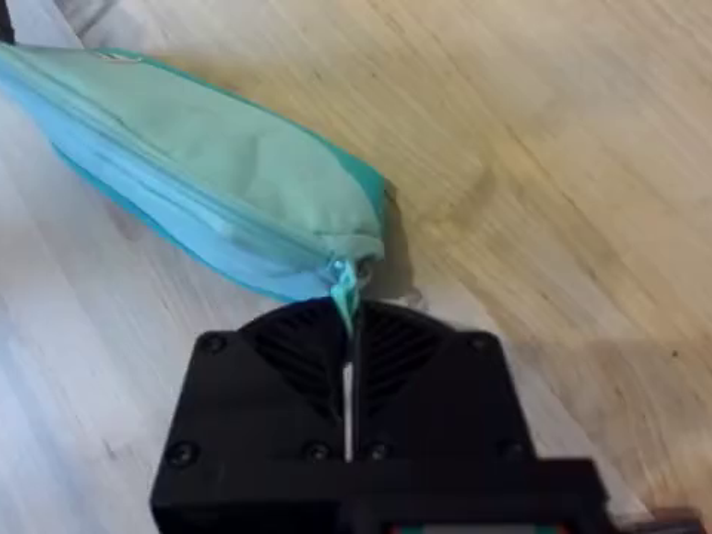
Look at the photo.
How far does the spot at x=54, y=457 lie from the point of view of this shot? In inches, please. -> ~12.3 inches.
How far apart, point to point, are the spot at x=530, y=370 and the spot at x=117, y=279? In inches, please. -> ~9.1 inches.
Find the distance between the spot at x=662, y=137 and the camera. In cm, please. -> ~24.6 centimetres.
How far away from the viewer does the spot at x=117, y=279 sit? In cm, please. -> ~31.5 centimetres.
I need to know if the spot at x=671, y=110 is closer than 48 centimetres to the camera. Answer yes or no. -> Yes.
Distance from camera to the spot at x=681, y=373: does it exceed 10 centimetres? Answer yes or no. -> Yes.
